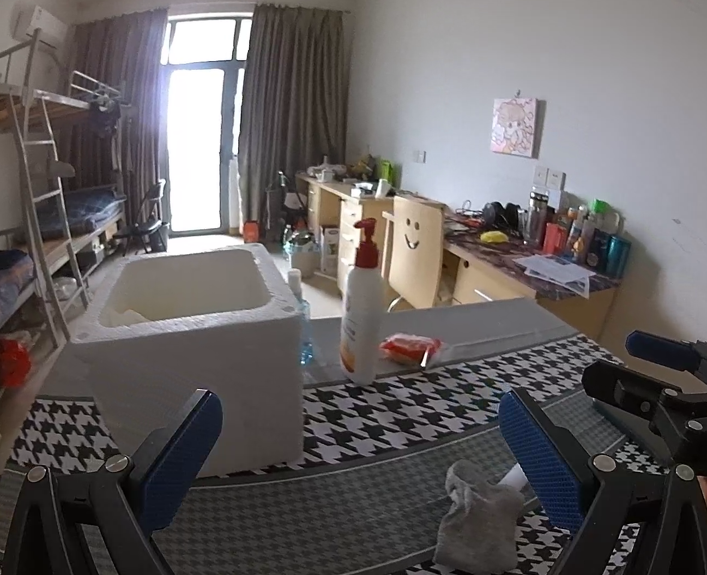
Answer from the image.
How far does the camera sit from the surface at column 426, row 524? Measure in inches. Maybe 9.1 in.
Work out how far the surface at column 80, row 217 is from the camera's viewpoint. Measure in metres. 2.163 m, roughly.
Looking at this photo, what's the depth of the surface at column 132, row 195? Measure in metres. The camera is 2.904 m from the surface at column 132, row 195.
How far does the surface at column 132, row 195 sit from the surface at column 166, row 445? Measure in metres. They're about 3.783 m apart.
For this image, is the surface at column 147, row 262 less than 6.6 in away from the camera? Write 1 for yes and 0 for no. 0
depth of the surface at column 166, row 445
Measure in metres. Close to 0.071 m.
